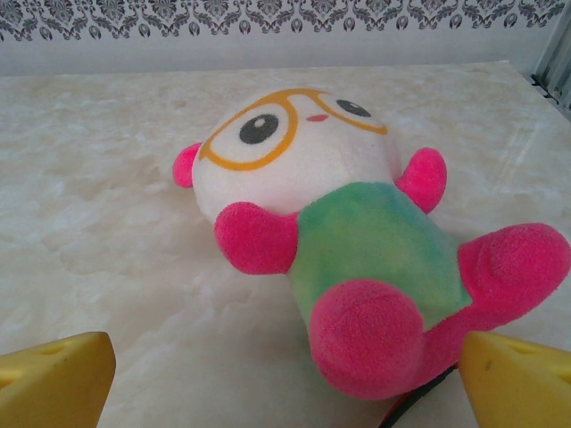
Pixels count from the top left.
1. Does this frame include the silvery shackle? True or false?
False.
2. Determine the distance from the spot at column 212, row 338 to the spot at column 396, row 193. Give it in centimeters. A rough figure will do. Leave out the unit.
12
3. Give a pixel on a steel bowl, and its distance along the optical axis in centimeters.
No steel bowl in this image.
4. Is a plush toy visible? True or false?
True.
